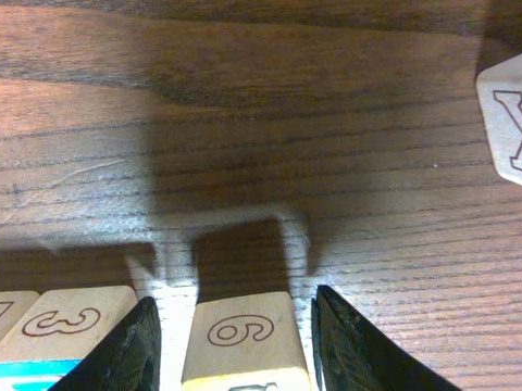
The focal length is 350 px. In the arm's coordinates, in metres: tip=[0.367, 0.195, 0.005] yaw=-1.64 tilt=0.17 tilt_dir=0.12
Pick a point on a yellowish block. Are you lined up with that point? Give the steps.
Yellowish block: pixel (241, 337)
Where the gripper would land: (226, 323)
Error right in the picture ~ 0.004 m
Error up in the picture ~ 0.000 m
Picture right, in the arm's axes = (cos(yaw), sin(yaw)) = (cos(-1.64), sin(-1.64)) = (-0.069, -0.998)
Picture up, in the arm's axes = (-sin(yaw), cos(yaw)) = (0.998, -0.069)
Move = error right * picture right + error up * picture up = 0.004 * (-0.069, -0.998) + 0.000 * (0.998, -0.069) = (0.000, -0.004) m
Target = tip + move = (0.367, 0.195) + (0.000, -0.004) = (0.367, 0.191) m
Length of the move = sqrt(0.000**2 + (-0.004)**2) = 0.004 m
Lined up (within 0.02 m)? 0.004 < 0.02, so yes
